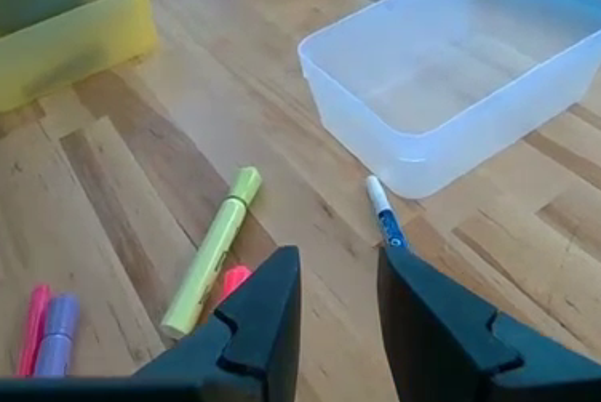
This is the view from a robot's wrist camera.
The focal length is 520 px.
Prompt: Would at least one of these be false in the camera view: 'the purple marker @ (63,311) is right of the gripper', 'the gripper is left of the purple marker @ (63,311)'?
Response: yes

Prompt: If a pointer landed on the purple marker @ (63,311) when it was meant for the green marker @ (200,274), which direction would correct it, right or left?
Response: right

